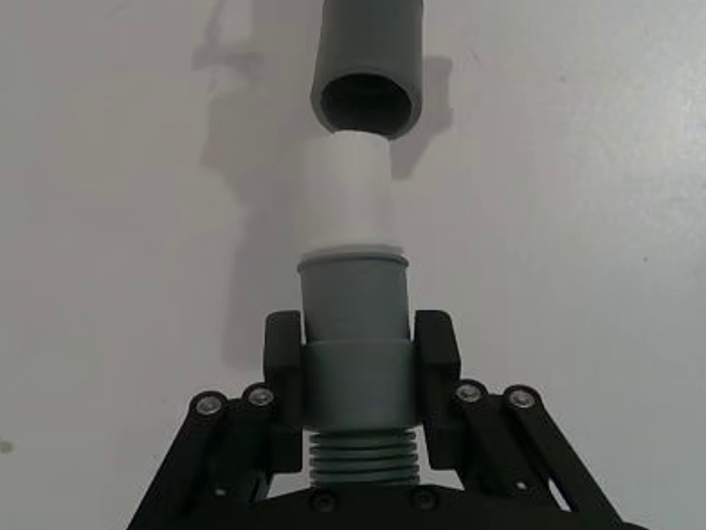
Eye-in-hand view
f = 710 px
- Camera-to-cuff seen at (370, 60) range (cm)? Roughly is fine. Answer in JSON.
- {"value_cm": 16}
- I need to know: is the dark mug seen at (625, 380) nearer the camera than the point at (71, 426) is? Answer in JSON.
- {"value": null}
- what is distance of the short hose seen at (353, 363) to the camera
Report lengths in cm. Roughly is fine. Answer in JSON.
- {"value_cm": 15}
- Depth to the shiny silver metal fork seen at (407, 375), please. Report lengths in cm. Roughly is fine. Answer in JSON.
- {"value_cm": null}
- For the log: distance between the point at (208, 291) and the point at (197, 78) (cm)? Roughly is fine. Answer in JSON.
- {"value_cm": 9}
